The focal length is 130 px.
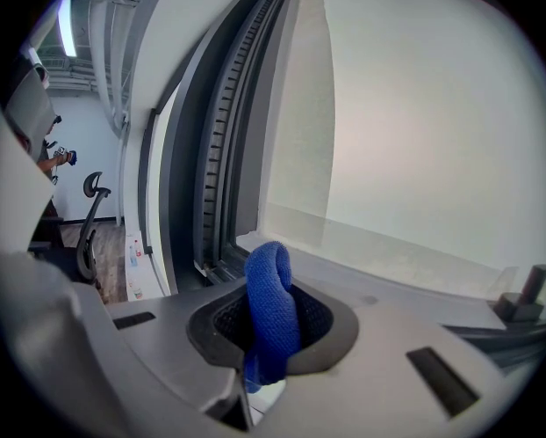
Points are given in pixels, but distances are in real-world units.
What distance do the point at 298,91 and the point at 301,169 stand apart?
116 millimetres

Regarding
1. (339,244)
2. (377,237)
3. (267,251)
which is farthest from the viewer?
(339,244)

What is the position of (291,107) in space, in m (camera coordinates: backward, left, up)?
(-0.144, -0.025, 0.149)

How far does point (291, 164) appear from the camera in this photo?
0.155 metres

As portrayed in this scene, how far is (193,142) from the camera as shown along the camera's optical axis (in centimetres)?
12.4

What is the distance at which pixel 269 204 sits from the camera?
18.1 centimetres

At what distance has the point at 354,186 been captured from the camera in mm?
119

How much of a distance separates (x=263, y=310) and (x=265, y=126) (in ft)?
0.617

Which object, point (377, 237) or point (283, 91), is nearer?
point (377, 237)

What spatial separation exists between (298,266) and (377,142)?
0.148m

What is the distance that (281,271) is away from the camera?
0.082m

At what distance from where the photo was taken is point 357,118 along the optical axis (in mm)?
104

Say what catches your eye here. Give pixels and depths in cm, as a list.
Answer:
- folded blue terry cloth [267, 273]: 7.4 cm

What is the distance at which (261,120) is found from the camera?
5.48 inches

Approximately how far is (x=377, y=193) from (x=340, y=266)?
0.279ft

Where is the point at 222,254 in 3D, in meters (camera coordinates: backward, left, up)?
(-0.156, 0.062, -0.044)

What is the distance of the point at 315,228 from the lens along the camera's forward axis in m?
0.147

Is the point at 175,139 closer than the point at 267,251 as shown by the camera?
No
